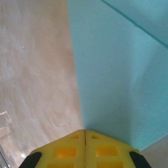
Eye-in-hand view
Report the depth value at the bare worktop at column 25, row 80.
approximately 137 mm

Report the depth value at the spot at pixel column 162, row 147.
approximately 64 mm

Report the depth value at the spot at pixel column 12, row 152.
approximately 189 mm

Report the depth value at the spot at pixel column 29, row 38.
approximately 121 mm

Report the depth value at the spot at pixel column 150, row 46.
approximately 62 mm

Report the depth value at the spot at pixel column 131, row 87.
approximately 70 mm

